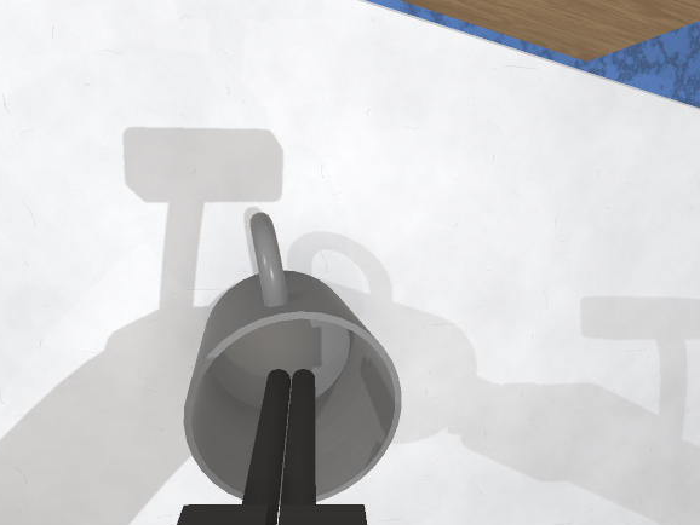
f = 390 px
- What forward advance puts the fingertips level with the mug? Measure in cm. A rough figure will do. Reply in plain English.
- 8 cm or so.
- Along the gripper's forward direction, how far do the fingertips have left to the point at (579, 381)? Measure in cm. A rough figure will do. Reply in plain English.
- Still 11 cm.
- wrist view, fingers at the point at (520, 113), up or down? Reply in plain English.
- It's up.
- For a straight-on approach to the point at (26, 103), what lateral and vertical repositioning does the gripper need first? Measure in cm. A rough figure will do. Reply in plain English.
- Needs 13 cm to the left and 11 cm up to point at the point at (26, 103).
